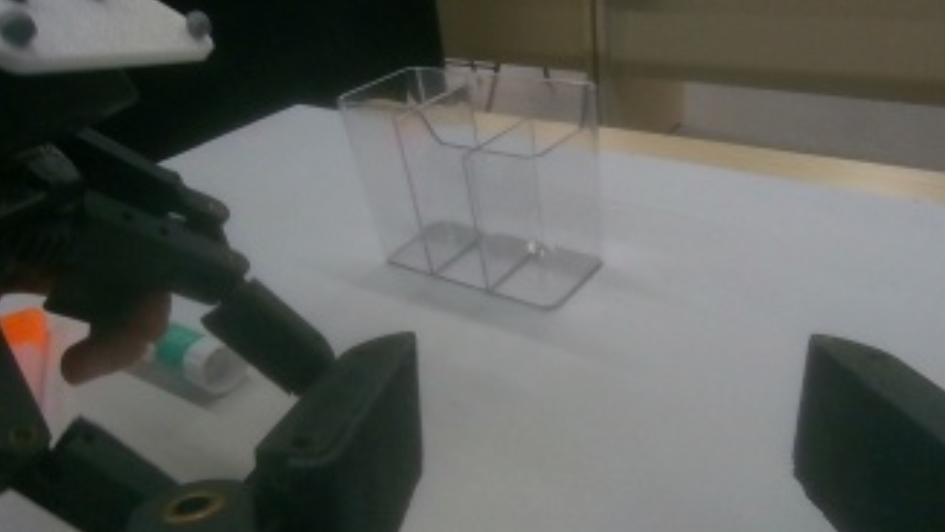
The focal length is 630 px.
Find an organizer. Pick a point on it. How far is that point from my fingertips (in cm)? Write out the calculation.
Where the fingertips would meet: at (601, 368), depth ≈ 11.2 cm
Organizer: at (434, 161), depth ≈ 31.5 cm
Ahead = object depth - fingertip depth = 31.5 - 11.2 = 20.3 cm
Right of the fingertips ≈ -6.7 cm
Down from the fingertips ≈ -9.1 cm
Total distance = √(ahead² + right² + down²) = √(20.3² + (-6.7)² + (-9.1)²) = 23.2 cm
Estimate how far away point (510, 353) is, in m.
0.312
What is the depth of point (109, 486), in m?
0.143
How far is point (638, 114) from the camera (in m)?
2.079
